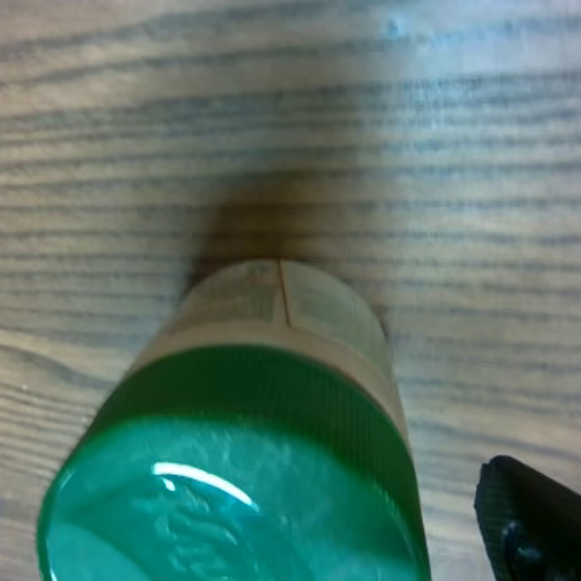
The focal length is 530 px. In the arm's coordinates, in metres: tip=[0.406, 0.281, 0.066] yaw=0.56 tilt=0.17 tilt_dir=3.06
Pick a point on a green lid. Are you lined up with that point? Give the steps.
Green lid: pixel (238, 475)
Where the gripper would land: (237, 480)
Gap right in the picture ≈ 0.003 m
Gap up in the picture ≈ 0.015 m
Picture right, in the arm's axes = (cos(yaw), sin(yaw)) = (cos(0.56), sin(0.56)) = (0.847, 0.531)
Picture up, in the arm's axes = (-sin(yaw), cos(yaw)) = (-0.531, 0.847)
Move = gap right × picture right + gap up × picture up = 0.003 × (0.847, 0.531) + 0.015 × (-0.531, 0.847) = (-0.005, 0.014) m
Target = tip + move = (0.406, 0.281) + (-0.005, 0.014) = (0.401, 0.295) m
Distance to move = √((-0.005)² + 0.014²) = 0.015 m
Lined up (within 0.02 m)? 0.015 < 0.02, so yes
